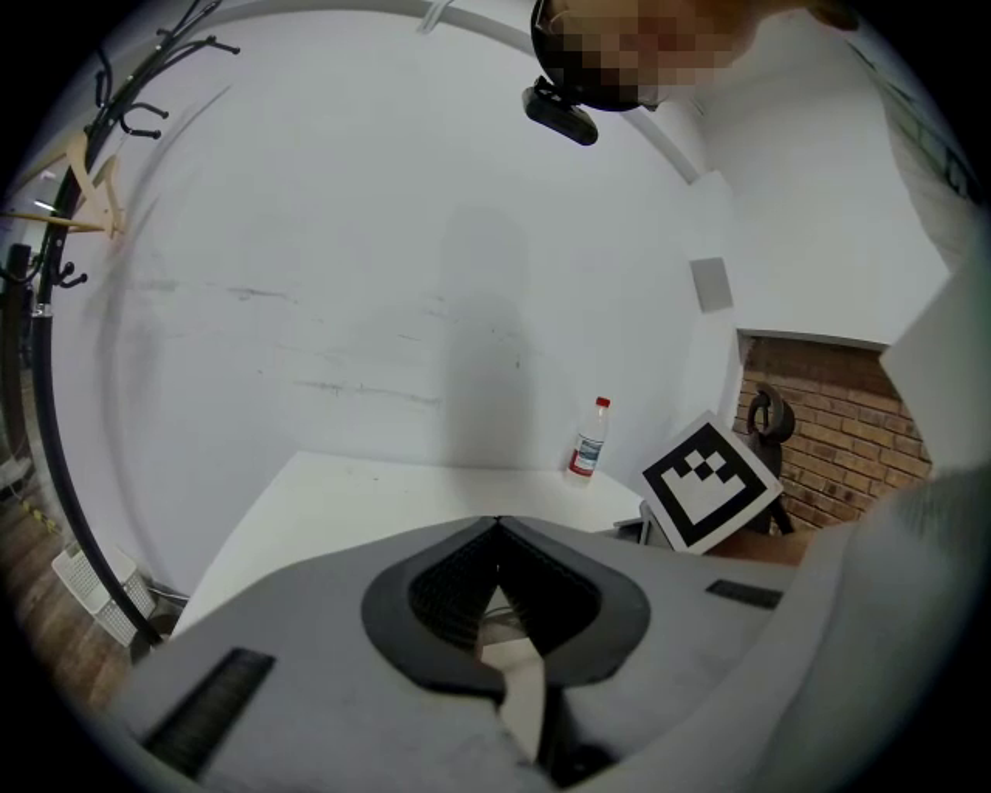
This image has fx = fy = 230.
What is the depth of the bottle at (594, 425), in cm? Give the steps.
Physical size ≈ 20.4 cm
Endpoints: (578, 477), (603, 398)
Apparent size = √((603 - 578)² + (477 - 398)²) = 83 px
Depth = focal length × physical size / apparent size = 230 × 20.4 / 83 = 56.5 cm
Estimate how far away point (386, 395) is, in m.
0.445
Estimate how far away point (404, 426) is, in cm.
46.9
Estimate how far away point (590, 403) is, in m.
0.651
